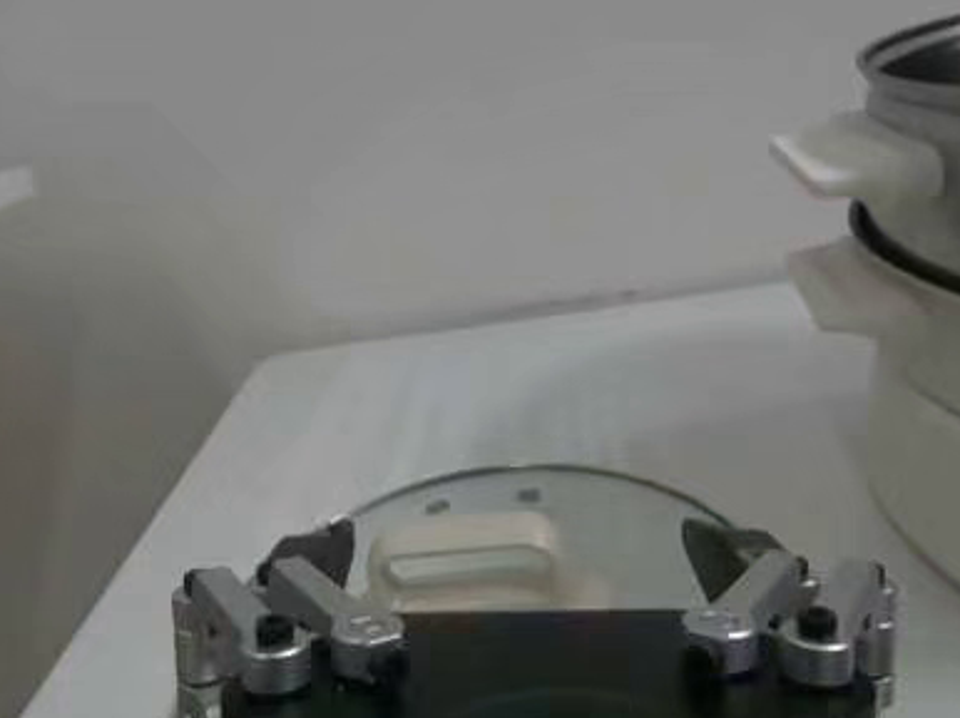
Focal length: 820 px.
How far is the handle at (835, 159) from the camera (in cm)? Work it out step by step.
Real size: about 6.3 cm
Edges: (777, 159), (938, 159)
Size in the image = 938 - 777 = 161 px
Depth = focal length * real size / size in the image = 820 * 6.3 / 161 = 32.1 cm
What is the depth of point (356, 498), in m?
0.528
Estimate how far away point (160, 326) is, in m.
0.794
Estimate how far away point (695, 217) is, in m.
0.703
